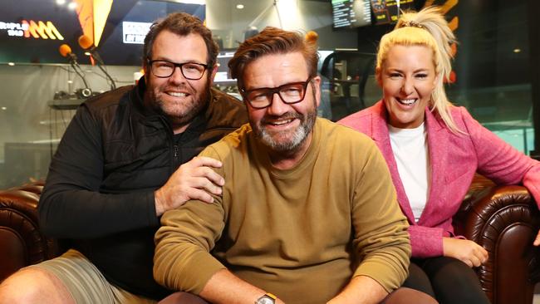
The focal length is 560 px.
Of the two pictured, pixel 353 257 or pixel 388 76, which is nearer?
pixel 353 257

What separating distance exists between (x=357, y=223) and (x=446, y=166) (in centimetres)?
59

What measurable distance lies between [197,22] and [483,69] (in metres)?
4.56

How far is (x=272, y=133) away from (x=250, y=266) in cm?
39

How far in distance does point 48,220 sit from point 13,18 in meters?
3.41

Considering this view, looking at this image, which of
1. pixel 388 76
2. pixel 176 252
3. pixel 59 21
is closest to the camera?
pixel 176 252

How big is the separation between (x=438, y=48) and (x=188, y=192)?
107 centimetres

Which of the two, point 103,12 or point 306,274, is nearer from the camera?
point 306,274

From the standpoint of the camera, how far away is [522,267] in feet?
6.62

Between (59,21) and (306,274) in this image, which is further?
(59,21)

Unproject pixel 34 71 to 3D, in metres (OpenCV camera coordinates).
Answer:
(-2.01, -0.69, 4.75)

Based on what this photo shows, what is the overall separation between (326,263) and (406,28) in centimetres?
96

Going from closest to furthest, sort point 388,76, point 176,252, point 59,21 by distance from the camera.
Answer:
point 176,252 → point 388,76 → point 59,21

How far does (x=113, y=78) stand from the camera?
496 cm

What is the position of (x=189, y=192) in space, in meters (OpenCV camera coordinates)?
(-0.22, 0.11, 1.53)

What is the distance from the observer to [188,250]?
4.74 feet

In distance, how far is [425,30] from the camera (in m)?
2.03

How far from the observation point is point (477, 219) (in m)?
2.02

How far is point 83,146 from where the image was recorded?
5.86 feet

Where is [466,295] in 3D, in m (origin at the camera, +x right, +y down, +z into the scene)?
(0.57, 0.42, 1.62)

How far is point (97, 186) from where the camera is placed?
181 centimetres

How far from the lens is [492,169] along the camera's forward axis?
2072 millimetres

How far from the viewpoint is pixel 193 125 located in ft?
6.07
